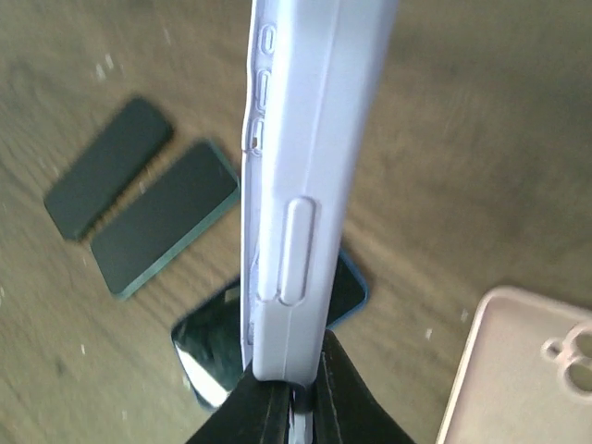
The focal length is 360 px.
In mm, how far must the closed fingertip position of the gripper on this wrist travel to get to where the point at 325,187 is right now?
59

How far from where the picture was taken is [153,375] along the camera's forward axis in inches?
11.09

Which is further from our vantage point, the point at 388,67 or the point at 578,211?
the point at 388,67

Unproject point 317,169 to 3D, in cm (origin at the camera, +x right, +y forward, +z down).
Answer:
(0.3, 5.1, -0.7)

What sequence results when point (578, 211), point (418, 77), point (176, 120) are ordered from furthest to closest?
point (176, 120) → point (418, 77) → point (578, 211)

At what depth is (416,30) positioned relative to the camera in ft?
0.93

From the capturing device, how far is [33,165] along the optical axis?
1.261ft

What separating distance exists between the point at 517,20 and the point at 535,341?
0.735ft

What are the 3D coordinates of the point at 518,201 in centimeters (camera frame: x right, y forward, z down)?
(14.5, 23.2, -1.3)

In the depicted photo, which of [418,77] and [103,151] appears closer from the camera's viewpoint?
[418,77]

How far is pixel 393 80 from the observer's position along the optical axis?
0.28 m

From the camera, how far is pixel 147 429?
0.27m

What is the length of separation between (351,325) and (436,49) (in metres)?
0.22

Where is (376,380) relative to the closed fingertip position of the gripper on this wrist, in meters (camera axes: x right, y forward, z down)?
(0.052, 0.137, 0.068)

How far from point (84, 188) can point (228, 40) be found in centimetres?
19.9

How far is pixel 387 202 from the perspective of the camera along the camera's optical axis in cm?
25.8

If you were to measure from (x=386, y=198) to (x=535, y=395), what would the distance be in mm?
146

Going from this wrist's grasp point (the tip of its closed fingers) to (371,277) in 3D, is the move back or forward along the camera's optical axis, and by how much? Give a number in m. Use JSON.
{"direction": "forward", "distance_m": 0.153}

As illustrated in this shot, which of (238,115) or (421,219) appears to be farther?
(238,115)

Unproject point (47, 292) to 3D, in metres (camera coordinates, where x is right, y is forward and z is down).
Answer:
(-0.232, 0.336, 0.067)

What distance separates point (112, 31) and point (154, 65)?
86 millimetres

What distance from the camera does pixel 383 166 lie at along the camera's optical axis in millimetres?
265

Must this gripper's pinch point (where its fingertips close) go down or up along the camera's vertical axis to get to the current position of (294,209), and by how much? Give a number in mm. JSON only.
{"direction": "up", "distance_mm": 36}

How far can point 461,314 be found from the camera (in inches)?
8.89

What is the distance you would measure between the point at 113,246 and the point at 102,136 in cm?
12.0

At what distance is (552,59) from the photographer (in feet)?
0.81

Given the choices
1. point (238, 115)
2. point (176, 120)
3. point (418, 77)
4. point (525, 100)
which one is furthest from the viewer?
point (176, 120)
